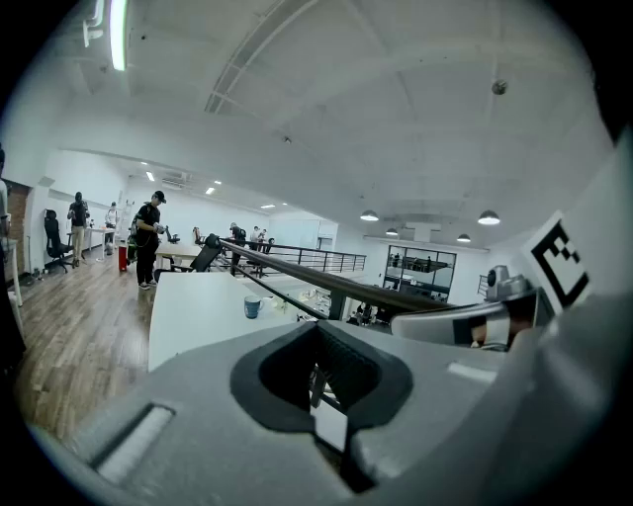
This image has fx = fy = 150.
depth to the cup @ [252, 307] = 0.583 m
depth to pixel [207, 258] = 1.329 m
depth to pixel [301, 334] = 0.085 m
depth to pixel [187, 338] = 0.347 m
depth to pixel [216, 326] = 0.456 m
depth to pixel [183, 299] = 0.544 m
